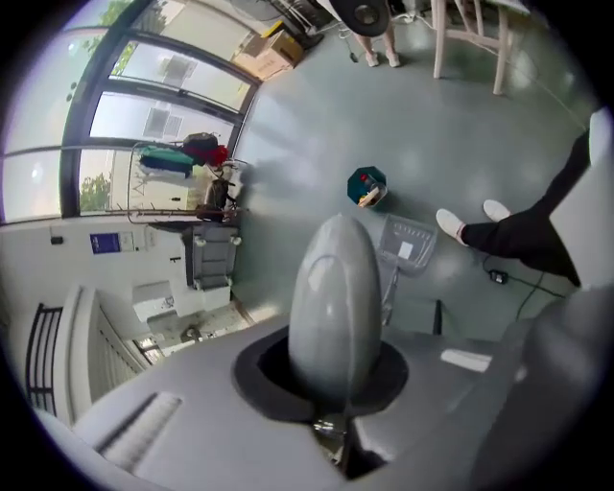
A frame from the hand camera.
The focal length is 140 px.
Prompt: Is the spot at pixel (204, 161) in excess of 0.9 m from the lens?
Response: Yes

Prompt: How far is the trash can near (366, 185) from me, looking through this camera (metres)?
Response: 0.820 m

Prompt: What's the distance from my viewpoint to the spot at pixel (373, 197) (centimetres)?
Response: 73.6 cm

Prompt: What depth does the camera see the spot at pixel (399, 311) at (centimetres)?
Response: 89.6 cm

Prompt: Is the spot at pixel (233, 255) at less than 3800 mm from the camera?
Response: Yes

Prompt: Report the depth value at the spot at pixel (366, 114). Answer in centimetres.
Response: 90.0 cm

